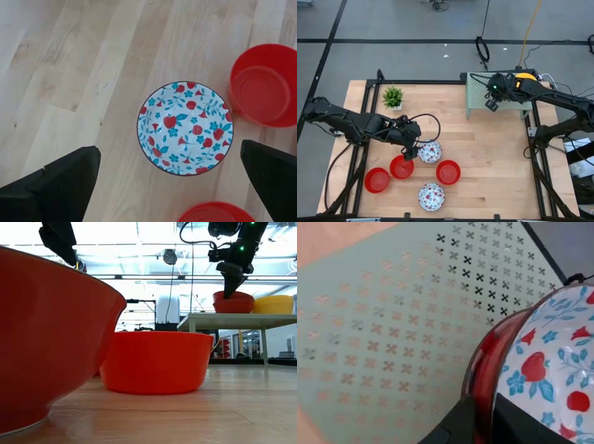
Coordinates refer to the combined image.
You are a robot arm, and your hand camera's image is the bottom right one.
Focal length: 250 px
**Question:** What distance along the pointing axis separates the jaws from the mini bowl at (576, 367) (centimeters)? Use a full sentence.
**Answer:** Projected onto the approach axis, the distance from the fingertips to the mini bowl at (576, 367) comes to 4.9 cm.

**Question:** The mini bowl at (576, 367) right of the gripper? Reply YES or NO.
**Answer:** YES

